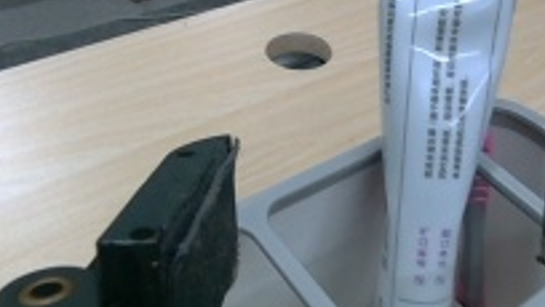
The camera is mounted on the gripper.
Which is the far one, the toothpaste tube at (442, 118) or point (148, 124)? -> I'd go with point (148, 124).
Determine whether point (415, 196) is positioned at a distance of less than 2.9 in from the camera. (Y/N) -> N
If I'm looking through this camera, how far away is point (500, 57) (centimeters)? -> Point (500, 57) sits about 16.4 cm away.
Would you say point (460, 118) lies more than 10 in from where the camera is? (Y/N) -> N
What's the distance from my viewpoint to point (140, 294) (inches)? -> Looks like 2.8 in.
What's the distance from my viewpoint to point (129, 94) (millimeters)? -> Point (129, 94) sits about 393 mm away.
